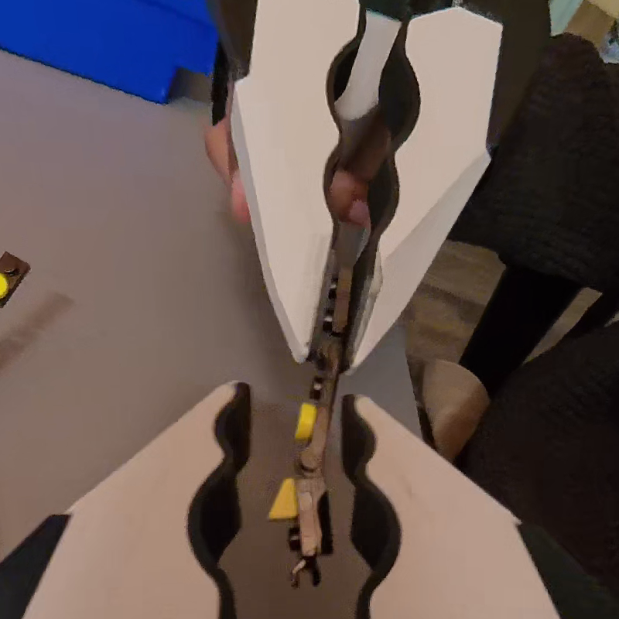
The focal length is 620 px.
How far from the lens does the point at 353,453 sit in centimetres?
12.1

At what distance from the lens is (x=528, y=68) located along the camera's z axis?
0.18 m

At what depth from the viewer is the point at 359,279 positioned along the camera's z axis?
0.475 feet

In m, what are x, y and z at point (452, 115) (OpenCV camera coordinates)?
(0.034, -0.043, 0.166)

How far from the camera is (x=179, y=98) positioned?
41.9 centimetres

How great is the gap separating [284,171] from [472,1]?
76mm

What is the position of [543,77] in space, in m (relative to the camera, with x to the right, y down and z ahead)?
(0.111, -0.103, 0.333)

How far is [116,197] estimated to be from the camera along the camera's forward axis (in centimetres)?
31.7

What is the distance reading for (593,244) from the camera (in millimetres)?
348

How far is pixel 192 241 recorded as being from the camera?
31.6 cm

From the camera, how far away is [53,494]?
0.19 meters

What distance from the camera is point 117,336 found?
0.815 feet

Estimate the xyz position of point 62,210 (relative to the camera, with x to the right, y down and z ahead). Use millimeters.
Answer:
(-108, -39, 292)
